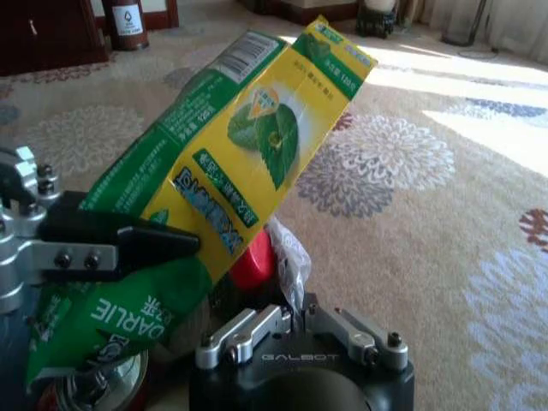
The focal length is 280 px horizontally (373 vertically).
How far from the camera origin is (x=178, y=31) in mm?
2062

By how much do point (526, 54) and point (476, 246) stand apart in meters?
1.776

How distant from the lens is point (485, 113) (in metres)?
1.234

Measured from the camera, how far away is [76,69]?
58.89 inches

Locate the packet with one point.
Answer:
(239, 163)

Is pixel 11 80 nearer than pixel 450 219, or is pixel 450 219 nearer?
pixel 450 219

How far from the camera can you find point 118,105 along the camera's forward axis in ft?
3.978

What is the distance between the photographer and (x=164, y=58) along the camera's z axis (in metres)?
1.636

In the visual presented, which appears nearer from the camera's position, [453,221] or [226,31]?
[453,221]

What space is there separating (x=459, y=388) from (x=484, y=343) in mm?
107

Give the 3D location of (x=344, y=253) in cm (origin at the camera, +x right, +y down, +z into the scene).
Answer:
(16.3, 7.7, 68.8)

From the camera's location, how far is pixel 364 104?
1.272 metres

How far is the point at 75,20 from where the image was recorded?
4.826ft

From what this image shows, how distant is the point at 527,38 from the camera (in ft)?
5.939

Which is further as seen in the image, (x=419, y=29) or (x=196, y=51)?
(x=419, y=29)

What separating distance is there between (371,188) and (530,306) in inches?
16.50

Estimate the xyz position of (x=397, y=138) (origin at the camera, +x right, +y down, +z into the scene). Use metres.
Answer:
(0.458, -0.210, 1.070)

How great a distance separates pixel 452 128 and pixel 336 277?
84.7 centimetres

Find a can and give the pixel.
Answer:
(94, 385)
